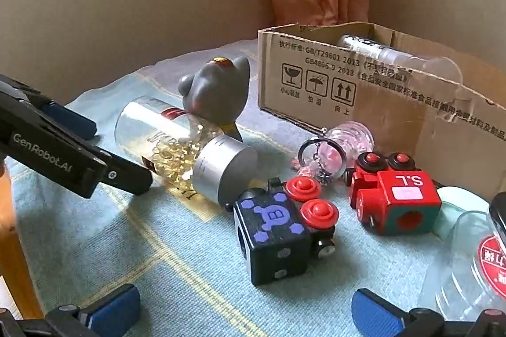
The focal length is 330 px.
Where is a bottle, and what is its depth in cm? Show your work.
Position in the image: (186, 149)
Edges: (165, 179), (203, 119)
Size in the image = sqrt((203 - 165)**2 + (179 - 119)**2) = 71 px
True size ~ 4.4 cm
Distance = focal length * true size / size in the image = 330 * 4.4 / 71 = 20.5 cm
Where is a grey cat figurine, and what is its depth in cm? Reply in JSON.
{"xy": [215, 94], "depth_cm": 19.8}
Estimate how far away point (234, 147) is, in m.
0.179
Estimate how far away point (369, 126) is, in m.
0.233
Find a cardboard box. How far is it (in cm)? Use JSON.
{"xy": [483, 135], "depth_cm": 17.2}
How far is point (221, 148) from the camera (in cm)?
17.9
